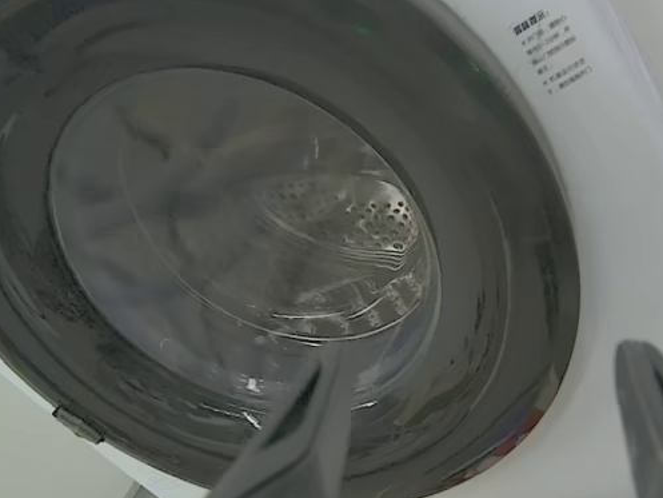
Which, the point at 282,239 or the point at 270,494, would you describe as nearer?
the point at 270,494

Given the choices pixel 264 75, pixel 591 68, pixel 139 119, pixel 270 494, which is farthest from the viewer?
pixel 139 119

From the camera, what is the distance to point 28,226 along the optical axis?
564 mm

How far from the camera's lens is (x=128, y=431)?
0.625 meters

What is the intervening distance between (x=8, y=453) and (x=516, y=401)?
1.196 metres

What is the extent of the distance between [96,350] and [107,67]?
0.264 meters

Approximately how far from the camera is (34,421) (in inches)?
55.68

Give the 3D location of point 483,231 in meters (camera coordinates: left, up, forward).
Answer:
(-0.097, 0.012, 0.420)

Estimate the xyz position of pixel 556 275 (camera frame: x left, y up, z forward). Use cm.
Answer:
(-14.2, -1.6, 40.6)

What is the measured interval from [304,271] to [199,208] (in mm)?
95

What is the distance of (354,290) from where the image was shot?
1.856 feet

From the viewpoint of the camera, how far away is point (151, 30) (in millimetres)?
427

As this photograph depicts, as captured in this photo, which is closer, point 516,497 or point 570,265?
point 570,265

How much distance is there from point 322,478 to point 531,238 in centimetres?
33.7

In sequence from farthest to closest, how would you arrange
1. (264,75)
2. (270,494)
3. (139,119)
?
(139,119) → (264,75) → (270,494)

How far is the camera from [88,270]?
0.600m

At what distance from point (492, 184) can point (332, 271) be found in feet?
0.664

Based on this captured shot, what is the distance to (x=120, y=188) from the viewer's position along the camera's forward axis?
0.555 metres

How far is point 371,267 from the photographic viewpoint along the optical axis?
55.1 cm

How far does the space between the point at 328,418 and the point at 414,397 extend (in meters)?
0.441

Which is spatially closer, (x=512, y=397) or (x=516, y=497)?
(x=512, y=397)

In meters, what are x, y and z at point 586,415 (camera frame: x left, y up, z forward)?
(-0.211, -0.139, 0.517)

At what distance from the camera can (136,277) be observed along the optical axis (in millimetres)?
609
